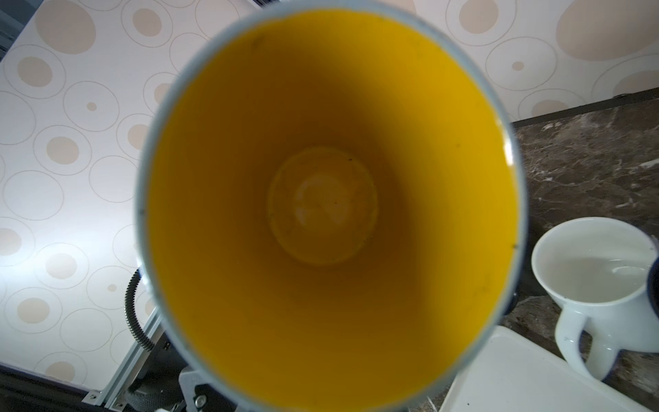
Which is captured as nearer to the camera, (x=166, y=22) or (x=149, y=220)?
(x=149, y=220)

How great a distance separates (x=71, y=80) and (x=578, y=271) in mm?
945

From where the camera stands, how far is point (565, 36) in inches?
13.13

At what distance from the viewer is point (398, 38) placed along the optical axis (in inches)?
2.04

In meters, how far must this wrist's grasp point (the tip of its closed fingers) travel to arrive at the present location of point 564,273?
0.28

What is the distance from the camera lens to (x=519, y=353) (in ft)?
0.92

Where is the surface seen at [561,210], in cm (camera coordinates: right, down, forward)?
(32.5, 0.9, 32.2)

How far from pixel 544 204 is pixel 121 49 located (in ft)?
2.94

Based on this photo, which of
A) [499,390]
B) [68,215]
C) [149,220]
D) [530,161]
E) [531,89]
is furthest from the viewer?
[68,215]

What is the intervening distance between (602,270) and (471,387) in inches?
7.94

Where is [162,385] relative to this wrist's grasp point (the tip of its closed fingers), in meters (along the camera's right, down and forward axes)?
(-0.162, 0.116, 0.130)

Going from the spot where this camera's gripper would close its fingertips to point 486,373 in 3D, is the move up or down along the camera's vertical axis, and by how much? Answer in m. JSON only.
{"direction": "down", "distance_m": 0.155}

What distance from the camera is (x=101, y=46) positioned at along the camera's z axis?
52.5 cm

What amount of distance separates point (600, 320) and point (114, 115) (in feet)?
2.84

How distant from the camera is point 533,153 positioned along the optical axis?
40.2 cm

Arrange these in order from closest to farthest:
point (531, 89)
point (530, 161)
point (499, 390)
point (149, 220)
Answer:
1. point (149, 220)
2. point (499, 390)
3. point (530, 161)
4. point (531, 89)

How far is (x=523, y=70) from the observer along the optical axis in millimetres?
406

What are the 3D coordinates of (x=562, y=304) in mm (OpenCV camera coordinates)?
(214, 86, 211)

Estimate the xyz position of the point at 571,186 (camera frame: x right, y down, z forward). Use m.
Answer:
(0.344, -0.024, 0.326)

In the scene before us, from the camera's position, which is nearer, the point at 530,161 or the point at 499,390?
the point at 499,390

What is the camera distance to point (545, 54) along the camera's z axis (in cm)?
36.6

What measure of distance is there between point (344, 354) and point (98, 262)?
757mm

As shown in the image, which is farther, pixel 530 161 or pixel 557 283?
pixel 530 161

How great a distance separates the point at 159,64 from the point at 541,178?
32.48 inches

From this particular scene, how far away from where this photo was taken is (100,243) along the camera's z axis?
1.824ft

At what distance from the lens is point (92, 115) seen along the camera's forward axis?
532 millimetres

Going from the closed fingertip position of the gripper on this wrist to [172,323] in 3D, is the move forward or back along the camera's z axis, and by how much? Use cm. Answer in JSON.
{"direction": "back", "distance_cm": 4.8}
